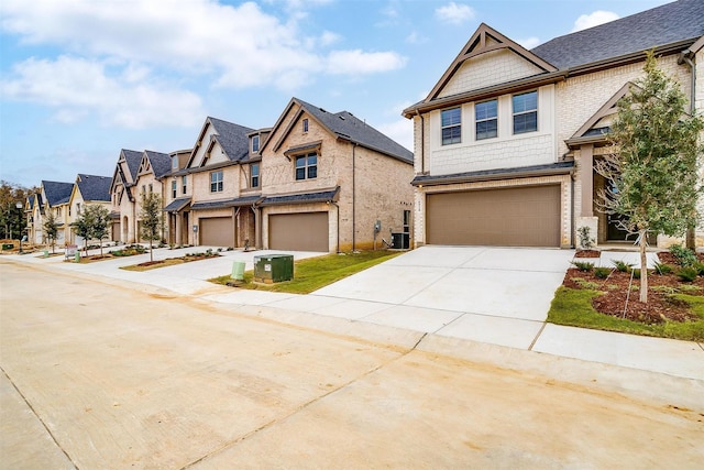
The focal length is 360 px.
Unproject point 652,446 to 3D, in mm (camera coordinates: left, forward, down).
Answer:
(-2708, 3246, 1901)

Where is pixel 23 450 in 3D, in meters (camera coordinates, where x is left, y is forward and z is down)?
(2.99, 3.28, 1.96)

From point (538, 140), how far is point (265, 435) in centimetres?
1575

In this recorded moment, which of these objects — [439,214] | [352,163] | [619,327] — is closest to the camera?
[619,327]

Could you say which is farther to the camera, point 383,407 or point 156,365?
point 156,365

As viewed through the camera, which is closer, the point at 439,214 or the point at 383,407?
the point at 383,407

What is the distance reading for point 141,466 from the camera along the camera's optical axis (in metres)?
3.03

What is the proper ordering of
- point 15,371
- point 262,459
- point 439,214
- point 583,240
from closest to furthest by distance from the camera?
1. point 262,459
2. point 15,371
3. point 583,240
4. point 439,214

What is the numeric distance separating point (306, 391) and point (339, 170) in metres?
17.8

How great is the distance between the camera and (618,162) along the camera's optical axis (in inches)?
313

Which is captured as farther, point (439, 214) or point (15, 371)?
point (439, 214)

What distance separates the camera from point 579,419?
372 cm

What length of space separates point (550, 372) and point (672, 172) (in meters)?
5.19

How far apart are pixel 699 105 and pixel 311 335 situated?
48.7ft

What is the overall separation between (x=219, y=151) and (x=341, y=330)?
84.0 ft

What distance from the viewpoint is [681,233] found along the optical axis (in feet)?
24.4

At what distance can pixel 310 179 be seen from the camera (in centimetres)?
2256

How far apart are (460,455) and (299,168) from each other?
70.9ft

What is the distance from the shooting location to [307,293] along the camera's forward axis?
441 inches

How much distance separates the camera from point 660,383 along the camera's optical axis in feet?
14.9

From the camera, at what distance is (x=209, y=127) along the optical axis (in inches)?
1176

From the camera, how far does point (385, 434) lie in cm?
347

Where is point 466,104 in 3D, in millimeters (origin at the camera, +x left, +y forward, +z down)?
(-5374, 16859, -6120)
